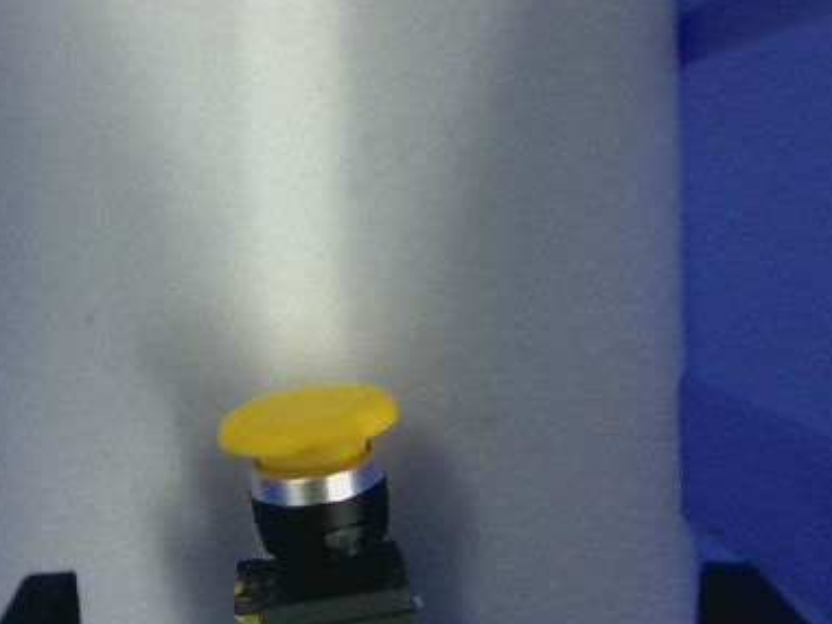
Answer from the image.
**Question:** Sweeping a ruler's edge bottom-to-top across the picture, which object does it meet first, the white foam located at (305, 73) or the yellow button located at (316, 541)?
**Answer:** the yellow button

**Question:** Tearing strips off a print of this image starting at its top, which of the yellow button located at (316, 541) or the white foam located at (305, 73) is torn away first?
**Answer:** the white foam

